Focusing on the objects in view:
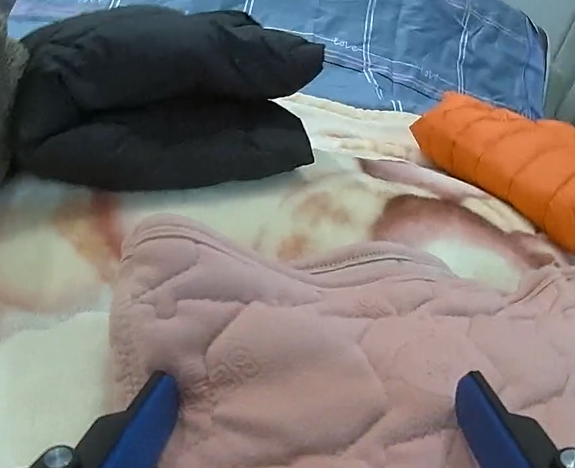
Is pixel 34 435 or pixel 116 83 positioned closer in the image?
pixel 34 435

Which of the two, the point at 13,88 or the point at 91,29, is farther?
the point at 91,29

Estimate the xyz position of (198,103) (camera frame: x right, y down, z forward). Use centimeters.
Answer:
(-6.2, -9.1, 26.8)

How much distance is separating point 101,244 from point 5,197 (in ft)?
0.293

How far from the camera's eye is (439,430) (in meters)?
0.105

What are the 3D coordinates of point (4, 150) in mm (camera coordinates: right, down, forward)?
(-175, -55, 204)

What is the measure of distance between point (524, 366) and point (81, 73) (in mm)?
273

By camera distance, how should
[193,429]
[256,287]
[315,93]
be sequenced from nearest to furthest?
[193,429], [256,287], [315,93]

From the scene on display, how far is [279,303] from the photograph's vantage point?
0.437 ft

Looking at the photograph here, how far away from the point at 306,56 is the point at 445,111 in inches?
12.32

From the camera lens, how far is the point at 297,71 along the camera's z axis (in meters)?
0.300

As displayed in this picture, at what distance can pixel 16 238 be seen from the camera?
0.194 meters

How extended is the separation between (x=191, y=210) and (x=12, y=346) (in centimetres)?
13.6

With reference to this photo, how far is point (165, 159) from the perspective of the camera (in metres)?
0.243

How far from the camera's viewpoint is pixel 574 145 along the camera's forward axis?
1.496ft

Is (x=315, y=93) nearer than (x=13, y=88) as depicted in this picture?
No

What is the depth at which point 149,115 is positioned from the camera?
0.794ft

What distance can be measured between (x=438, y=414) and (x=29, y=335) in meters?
0.167

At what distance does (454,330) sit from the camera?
0.482 ft

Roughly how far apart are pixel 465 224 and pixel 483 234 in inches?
0.76

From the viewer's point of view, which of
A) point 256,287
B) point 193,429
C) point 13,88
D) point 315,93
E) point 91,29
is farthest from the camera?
point 315,93

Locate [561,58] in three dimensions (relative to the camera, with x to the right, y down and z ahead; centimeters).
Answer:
(113.4, -78.1, 132.2)

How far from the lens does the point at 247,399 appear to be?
4.15 inches
